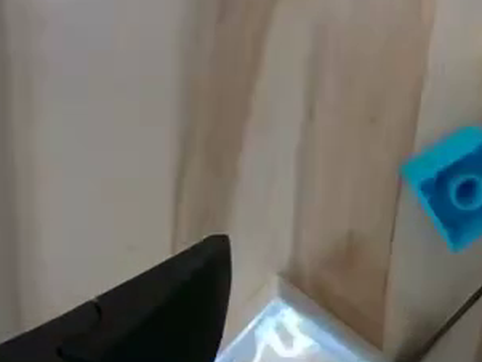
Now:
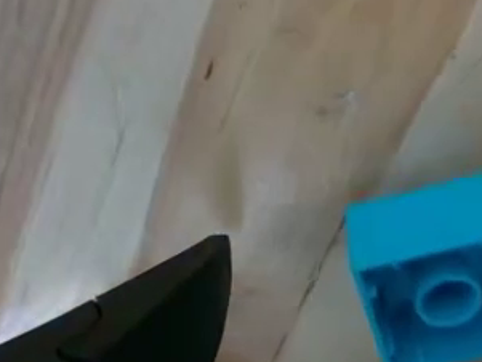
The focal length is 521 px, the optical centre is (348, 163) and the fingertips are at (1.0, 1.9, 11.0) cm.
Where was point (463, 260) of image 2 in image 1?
[468, 165]
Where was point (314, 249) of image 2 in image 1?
[389, 201]
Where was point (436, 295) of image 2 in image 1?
[461, 190]
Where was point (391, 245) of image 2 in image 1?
[429, 168]
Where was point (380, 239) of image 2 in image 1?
[423, 166]
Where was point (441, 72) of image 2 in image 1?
[423, 88]
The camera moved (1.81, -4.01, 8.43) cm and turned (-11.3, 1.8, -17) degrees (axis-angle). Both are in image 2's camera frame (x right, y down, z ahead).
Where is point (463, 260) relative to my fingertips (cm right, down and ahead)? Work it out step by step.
Same point in image 1: (468, 165)
Lens distortion: small
Corrected for the turn = (468, 165) rotated by (11.3, -1.8, 17) degrees = (462, 96)
Disparity in y = 96 - 260 = -164 px
Pixels from centre = 96 - 163 = -67 px
Depth = (focal length * move down - pixels from centre * move ahead) / disparity = (521 * (-4.01) - (-67) * 8.43) / (-164) = (-2089.21 - (-564.81)) / (-164) = -1524.4 / (-164) = 9.3 cm
Right of the camera = (x - centre x) * depth / focal length = (463 - 348) * 9.3 / 521 = 2.1 cm
Down from the camera = (y - centre y) * depth / focal length = (260 - 163) * 9.3 / 521 = 1.7 cm
Offset = (right, down, depth) - fingertips = (2.1, 1.7, 9.3) - (1.0, 1.9, 11.0) = (1.1, -0.2, -1.7) cm
Would the fingertips close on that exact spot? yes
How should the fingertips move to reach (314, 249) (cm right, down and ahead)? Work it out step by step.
Same point in image 1: (389, 201)
Lens distortion: small
Corrected for the turn = (389, 201) rotated by (11.3, -1.8, 17) degrees = (375, 107)
Disparity in y = 107 - 249 = -142 px
Pixels from centre = 107 - 163 = -56 px
Depth = (focal length * move down - pixels from centre * move ahead) / disparity = (521 * (-4.01) - (-56) * 8.43) / (-142) = (-2089.21 - (-472.08)) / (-142) = -1617.13 / (-142) = 11.4 cm
Right of the camera = (x - centre x) * depth / focal length = (314 - 348) * 11.4 / 521 = -0.7 cm
Down from the camera = (y - centre y) * depth / focal length = (249 - 163) * 11.4 / 521 = 1.9 cm
Offset = (right, down, depth) - fingertips = (-0.7, 1.9, 11.4) - (1.0, 1.9, 11.0) = (-1.7, 0.0, 0.4) cm
Would the fingertips close on that exact spot? yes
